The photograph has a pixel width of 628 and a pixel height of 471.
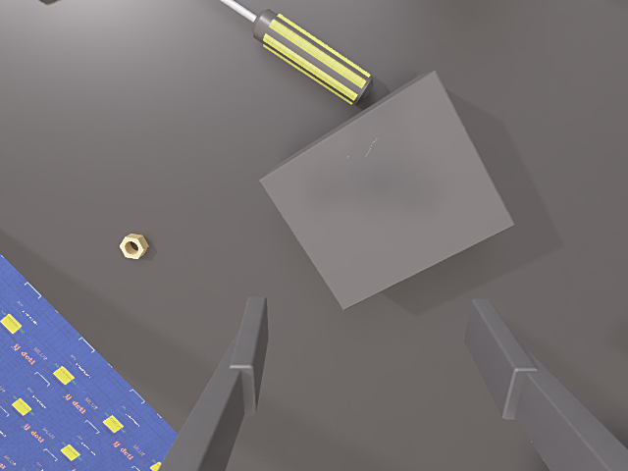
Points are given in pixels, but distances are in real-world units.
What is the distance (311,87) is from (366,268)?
0.12m

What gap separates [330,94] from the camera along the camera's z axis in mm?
275

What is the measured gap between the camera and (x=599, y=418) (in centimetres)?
32.8

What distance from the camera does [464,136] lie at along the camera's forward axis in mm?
216

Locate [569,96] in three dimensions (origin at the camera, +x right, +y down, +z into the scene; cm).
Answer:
(15.5, -8.4, 26.0)

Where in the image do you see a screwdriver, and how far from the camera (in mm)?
(308, 54), 251 mm

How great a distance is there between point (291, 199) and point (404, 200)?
0.201 ft

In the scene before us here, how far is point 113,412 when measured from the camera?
1.56 m

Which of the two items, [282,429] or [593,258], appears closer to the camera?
[593,258]

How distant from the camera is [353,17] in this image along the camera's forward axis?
0.26 meters

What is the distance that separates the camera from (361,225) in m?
0.24

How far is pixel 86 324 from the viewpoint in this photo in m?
0.35

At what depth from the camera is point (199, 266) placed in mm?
325

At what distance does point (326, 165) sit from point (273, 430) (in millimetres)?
249

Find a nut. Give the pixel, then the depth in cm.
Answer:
(130, 249), 32.3 cm

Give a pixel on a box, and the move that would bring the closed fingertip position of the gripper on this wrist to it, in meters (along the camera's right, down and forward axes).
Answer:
(388, 192), offset (0.020, -0.053, 0.075)

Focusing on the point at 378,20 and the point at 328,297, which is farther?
the point at 328,297

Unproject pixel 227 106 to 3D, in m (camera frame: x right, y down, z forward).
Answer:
(-0.058, -0.086, 0.285)

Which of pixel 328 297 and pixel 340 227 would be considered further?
pixel 328 297

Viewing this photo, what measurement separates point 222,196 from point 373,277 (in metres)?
0.13
